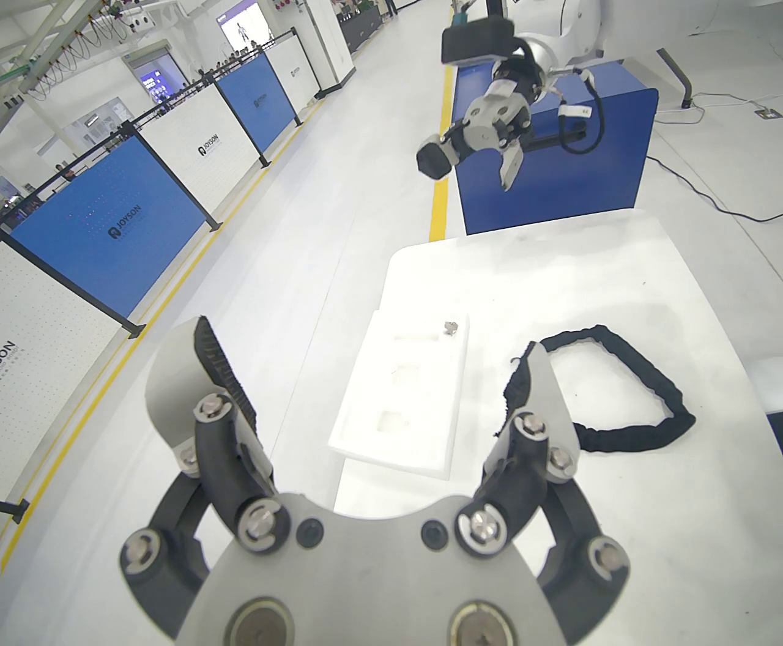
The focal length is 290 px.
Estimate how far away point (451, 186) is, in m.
2.07
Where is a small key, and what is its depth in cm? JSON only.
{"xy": [451, 327], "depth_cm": 55.0}
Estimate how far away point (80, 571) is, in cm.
126.0
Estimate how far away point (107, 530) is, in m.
1.36
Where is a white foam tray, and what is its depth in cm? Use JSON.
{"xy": [409, 392], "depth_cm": 50.9}
